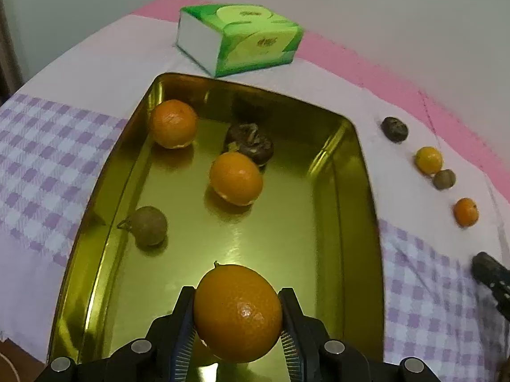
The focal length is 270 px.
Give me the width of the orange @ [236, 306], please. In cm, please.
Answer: 3.3
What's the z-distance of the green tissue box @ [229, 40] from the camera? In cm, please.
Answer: 24.2
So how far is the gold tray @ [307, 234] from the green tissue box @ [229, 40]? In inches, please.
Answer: 8.4
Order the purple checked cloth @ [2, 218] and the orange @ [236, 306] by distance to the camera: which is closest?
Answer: orange
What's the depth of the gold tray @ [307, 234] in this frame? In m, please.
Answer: 0.212
